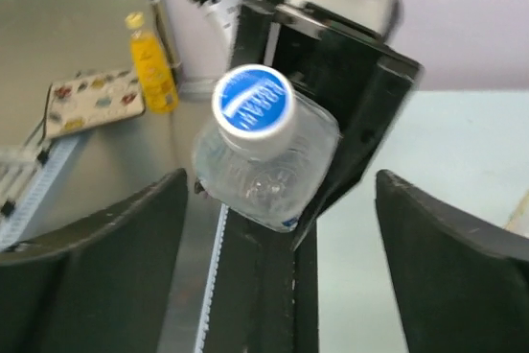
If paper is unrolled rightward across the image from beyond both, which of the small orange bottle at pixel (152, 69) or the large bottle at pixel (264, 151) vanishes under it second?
the large bottle

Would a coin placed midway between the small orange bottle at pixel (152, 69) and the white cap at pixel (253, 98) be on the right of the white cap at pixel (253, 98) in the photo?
no

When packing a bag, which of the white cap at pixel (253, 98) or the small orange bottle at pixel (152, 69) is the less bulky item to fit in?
the white cap

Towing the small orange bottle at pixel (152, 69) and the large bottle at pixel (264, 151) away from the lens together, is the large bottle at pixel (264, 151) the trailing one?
yes

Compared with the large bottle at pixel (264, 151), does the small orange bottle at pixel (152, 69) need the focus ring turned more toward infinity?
yes

